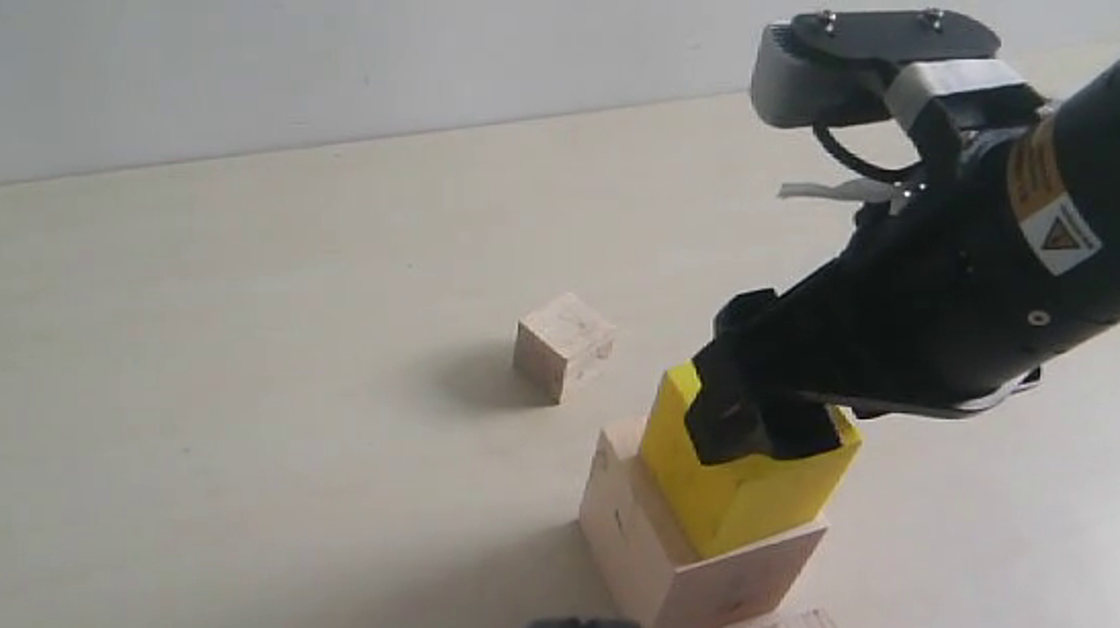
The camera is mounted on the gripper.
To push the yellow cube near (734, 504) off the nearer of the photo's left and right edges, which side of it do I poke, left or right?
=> Left
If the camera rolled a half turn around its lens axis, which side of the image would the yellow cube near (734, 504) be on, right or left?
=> Left
